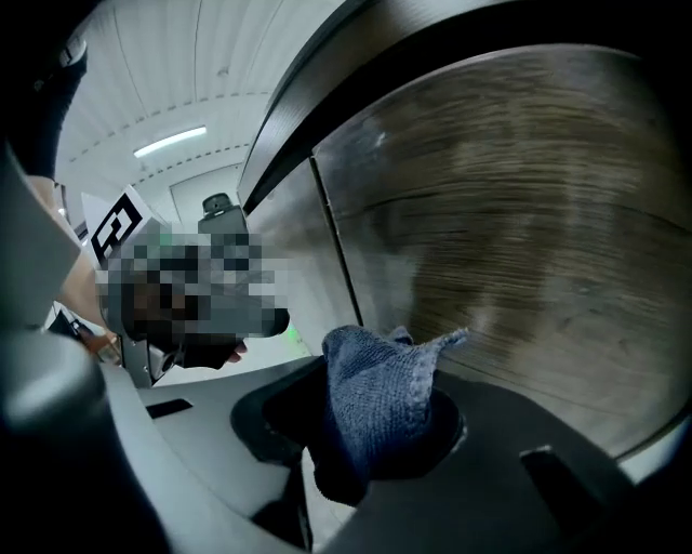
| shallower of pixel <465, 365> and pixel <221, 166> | pixel <465, 365> |
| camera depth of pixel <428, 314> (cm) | 12.3 |
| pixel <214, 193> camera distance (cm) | 302.1 |
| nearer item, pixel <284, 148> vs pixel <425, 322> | pixel <425, 322> |
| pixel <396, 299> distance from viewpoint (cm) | 14.3 |
